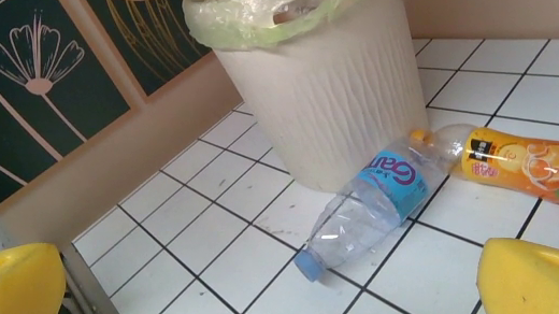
Scanning the photo bottom row first and moving up, which gets encountered later, the blue-capped bottle @ (378, 199) or the blue cap @ (306, 262)?
the blue-capped bottle
Suppose the planner mirrors the frame horizontally. Which side, left or right, holds the blue-capped bottle @ (378, 199)?
left
Should a planner that only sees the right half of the picture be able to grasp the blue-capped bottle @ (378, 199)?
yes
After giving the photo a quarter turn to the left, is the gripper below or above the blue cap @ (306, 262)?
below
